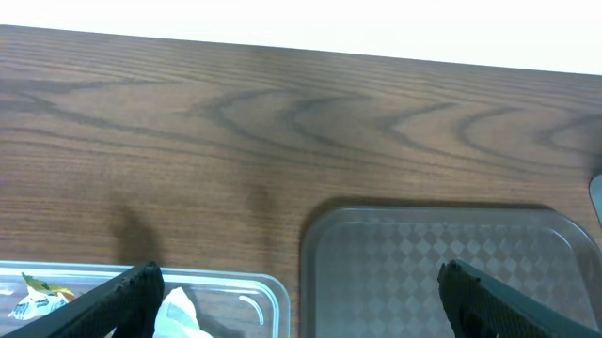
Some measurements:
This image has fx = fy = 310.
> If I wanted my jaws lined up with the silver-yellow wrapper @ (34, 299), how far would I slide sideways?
Left 22.1 centimeters.
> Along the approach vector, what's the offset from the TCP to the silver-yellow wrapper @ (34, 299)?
10.5 centimeters.
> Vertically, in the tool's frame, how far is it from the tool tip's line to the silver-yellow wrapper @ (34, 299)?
Down 13.4 centimeters.
